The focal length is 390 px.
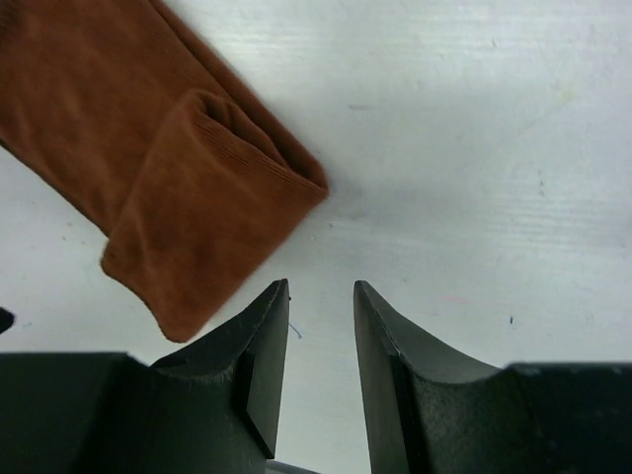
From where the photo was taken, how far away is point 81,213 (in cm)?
26.6

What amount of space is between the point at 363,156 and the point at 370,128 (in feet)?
0.048

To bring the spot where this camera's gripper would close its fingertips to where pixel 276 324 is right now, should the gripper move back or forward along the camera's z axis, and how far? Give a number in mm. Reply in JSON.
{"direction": "back", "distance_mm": 37}

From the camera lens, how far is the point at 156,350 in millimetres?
308

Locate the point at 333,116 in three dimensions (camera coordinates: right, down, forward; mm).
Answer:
(5, -66, 202)

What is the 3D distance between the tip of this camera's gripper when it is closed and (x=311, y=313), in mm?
106

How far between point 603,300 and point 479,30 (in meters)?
0.146

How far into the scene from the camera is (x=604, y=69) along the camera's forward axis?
0.532 ft

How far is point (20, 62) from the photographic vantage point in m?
0.228

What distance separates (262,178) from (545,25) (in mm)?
139

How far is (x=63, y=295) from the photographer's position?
0.317 m

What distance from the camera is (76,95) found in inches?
8.79

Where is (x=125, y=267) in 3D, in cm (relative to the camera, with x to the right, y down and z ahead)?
(-12.5, 1.5, 24.5)

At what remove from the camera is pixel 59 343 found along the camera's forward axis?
342mm

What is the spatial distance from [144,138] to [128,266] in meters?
0.081

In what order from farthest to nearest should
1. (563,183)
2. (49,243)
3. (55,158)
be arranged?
(49,243), (55,158), (563,183)

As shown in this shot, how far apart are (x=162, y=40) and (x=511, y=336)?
0.804ft

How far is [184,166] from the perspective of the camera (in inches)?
7.54

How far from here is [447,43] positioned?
17.5cm

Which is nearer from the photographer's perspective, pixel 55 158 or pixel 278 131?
pixel 278 131

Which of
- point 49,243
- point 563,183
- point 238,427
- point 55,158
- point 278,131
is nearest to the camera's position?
point 238,427

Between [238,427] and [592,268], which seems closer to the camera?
[238,427]

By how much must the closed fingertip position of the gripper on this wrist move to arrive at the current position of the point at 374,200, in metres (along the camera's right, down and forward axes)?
(0.029, -0.041, 0.062)

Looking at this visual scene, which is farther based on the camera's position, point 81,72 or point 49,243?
point 49,243

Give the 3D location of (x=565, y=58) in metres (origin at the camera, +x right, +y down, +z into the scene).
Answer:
(0.104, -0.079, 0.165)

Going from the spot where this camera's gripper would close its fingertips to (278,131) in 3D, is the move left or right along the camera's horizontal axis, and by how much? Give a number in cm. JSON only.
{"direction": "left", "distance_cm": 2.3}

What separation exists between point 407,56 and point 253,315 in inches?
5.68
